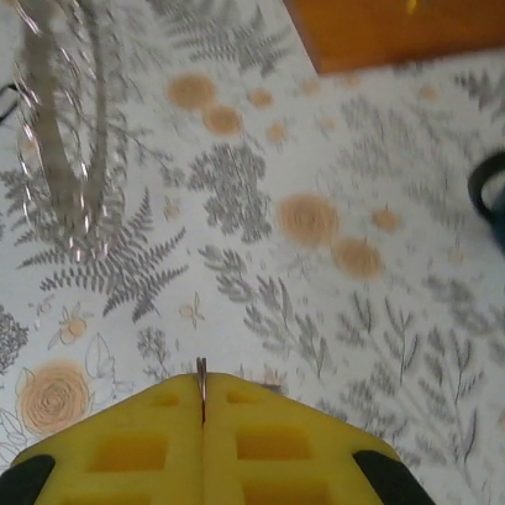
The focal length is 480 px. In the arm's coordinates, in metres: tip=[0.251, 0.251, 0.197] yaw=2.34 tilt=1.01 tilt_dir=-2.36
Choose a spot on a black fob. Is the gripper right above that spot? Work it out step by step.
Black fob: at (1, 105)
Spot straight below the gripper: (206, 479)
Error right in the picture ≈ -0.160 m
Error up in the picture ≈ 0.269 m
Picture right, in the arm's axes = (cos(yaw), sin(yaw)) = (cos(2.34), sin(2.34)) = (-0.696, 0.718)
Picture up, in the arm's axes = (-sin(yaw), cos(yaw)) = (-0.718, -0.696)
Move = error right · picture right + error up · picture up = -0.160 · (-0.696, 0.718) + 0.269 · (-0.718, -0.696) = (-0.082, -0.302) m
Target = tip + move = (0.251, 0.251) + (-0.082, -0.302) = (0.169, -0.051) m
Distance to move = √((-0.082)² + (-0.302)²) = 0.313 m
Lined up (within 0.02 m)? 0.313 ≥ 0.02, so no
